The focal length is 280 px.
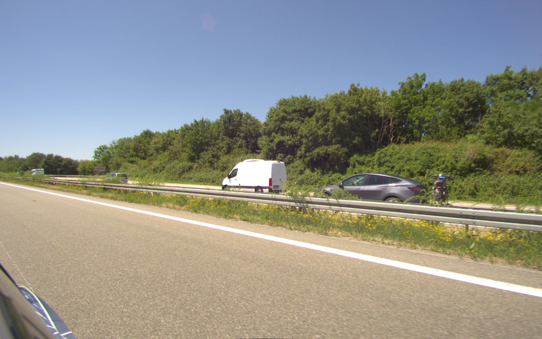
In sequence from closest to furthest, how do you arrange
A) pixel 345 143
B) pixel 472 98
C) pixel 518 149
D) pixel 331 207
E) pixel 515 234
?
1. pixel 515 234
2. pixel 331 207
3. pixel 518 149
4. pixel 345 143
5. pixel 472 98

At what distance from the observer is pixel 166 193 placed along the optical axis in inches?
551

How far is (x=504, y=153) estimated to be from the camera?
24.2 meters

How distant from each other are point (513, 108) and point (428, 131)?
10.3m

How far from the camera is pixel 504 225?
17.9ft

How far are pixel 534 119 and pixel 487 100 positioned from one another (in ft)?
43.7

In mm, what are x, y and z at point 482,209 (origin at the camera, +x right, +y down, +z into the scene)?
(4340, 805, 5676)

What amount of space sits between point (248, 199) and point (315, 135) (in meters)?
26.1

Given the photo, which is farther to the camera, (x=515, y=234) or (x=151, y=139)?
(x=151, y=139)

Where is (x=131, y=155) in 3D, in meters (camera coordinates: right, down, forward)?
(-38.38, -3.60, 79.67)

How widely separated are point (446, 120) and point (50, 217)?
126ft

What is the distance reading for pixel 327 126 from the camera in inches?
1358

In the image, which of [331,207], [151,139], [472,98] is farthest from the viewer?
[151,139]

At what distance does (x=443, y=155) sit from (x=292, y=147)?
61.2 feet

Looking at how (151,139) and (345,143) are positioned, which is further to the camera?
(151,139)

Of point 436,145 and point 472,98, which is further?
point 472,98

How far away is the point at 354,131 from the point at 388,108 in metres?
7.11

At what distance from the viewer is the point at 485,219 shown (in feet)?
18.5

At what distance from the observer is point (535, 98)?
34915 mm

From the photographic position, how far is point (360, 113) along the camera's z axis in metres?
32.1

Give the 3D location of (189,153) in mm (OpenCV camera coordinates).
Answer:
(-15370, -2943, 56118)

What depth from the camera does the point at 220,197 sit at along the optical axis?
36.6 ft

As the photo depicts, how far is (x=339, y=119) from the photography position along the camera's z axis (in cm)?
3313
